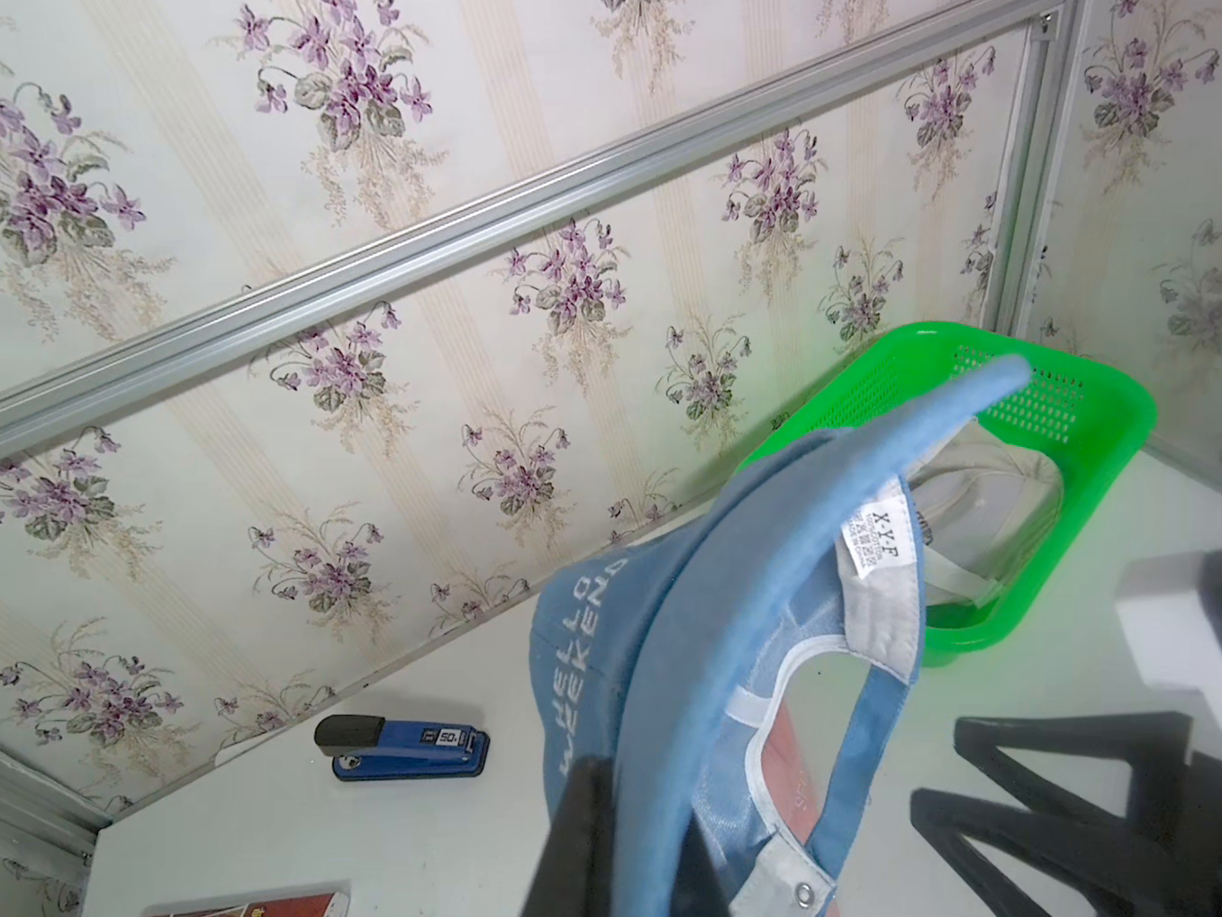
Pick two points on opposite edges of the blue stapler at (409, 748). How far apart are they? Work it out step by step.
Actual size ≈ 15.1 cm
Edge pixels: (319, 748), (488, 748)
Size in pixels = 488 - 319 = 169 px
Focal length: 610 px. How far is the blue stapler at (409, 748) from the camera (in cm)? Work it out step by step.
Distance from the camera = focal length · actual size / size in pixels = 610 · 15.1 / 169 = 54.5 cm
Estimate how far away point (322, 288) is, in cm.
44.2
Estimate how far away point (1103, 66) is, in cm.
62.6
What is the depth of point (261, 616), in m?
0.61
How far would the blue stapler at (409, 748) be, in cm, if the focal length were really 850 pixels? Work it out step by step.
Distance from the camera = focal length · actual size / size in pixels = 850 · 15.1 / 169 = 75.9 cm
